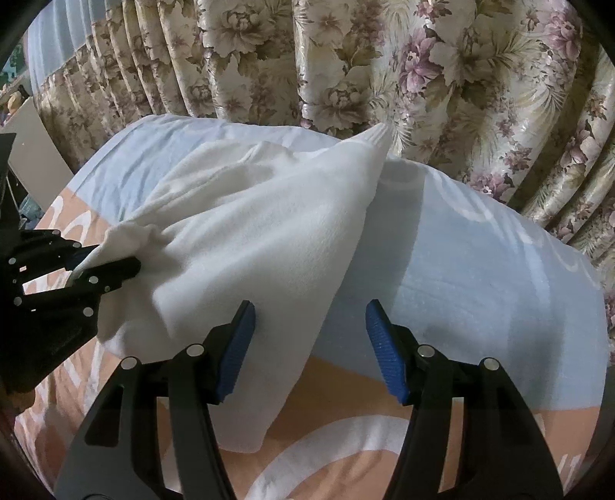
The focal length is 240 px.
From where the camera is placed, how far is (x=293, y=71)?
462 mm

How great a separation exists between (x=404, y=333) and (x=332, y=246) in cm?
7.3

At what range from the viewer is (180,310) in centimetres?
12.5

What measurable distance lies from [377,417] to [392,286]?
10.2 centimetres

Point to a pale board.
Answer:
(34, 153)

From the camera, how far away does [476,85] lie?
0.274 metres

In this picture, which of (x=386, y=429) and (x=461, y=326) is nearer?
(x=386, y=429)

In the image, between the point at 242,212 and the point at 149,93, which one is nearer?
the point at 242,212

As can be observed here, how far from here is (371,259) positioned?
0.194m

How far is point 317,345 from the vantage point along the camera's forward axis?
15.8 cm

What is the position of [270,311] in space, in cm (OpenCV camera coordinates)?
(-2.1, 3.7, 12.8)

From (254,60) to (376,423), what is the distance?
63.2cm

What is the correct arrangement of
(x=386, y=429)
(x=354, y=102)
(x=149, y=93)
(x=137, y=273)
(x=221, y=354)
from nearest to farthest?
1. (x=221, y=354)
2. (x=386, y=429)
3. (x=137, y=273)
4. (x=354, y=102)
5. (x=149, y=93)

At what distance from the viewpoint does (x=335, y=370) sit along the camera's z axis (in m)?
0.148

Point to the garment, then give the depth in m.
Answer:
(250, 230), 0.152 m

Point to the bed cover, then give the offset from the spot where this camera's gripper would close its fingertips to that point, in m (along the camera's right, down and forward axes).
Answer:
(480,277), offset (0.161, -0.006, 0.049)

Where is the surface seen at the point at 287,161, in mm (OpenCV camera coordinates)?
(-20, -83, 224)

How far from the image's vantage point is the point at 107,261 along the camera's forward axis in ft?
0.399

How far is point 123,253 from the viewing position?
0.135 m

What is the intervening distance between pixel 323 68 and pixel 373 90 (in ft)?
0.389
